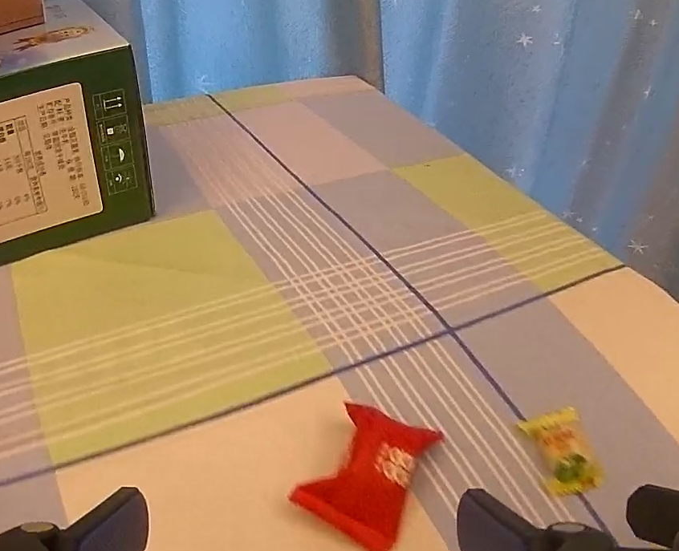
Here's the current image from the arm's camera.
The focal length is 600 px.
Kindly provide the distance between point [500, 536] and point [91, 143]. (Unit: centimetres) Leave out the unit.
33.7
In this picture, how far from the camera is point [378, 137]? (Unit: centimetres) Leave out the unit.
53.0
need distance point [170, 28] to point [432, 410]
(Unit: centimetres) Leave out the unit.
56.6
